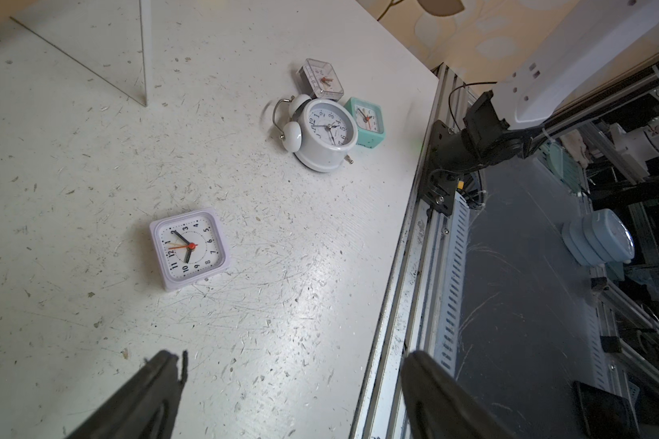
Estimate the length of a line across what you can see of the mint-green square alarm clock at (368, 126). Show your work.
Physical span: about 7.3 cm
Edges: (360, 99), (375, 145)
Span in the image = sqrt((375 - 360)^2 + (145 - 99)^2) = 48 px
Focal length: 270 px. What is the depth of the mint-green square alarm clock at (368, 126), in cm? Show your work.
Depth = focal length * physical span / span in the image = 270 * 7.3 / 48 = 41.1 cm
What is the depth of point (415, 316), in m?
0.36
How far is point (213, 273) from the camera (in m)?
0.25
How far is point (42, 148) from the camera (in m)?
0.24
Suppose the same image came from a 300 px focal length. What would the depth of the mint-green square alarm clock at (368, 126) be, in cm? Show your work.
Depth = focal length * physical span / span in the image = 300 * 7.3 / 48 = 45.6 cm
